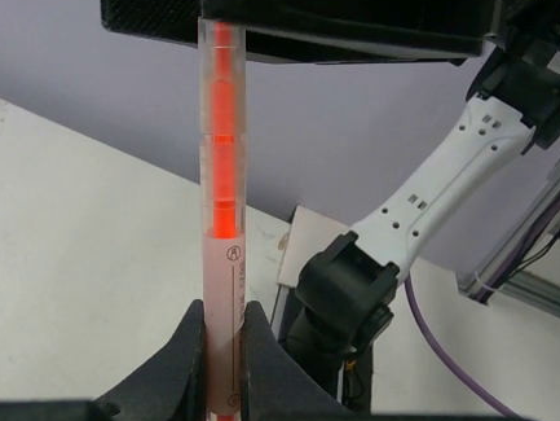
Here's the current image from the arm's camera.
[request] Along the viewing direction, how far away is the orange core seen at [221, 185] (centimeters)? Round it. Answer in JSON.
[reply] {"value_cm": 11}
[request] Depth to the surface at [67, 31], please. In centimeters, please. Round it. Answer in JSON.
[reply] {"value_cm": 71}
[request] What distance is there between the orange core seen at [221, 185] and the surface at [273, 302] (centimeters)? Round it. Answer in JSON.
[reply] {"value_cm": 50}
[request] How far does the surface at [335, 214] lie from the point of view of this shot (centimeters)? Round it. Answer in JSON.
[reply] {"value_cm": 78}
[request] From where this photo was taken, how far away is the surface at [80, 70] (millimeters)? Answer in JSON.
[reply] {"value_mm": 728}
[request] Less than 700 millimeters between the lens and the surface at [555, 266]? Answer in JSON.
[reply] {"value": false}
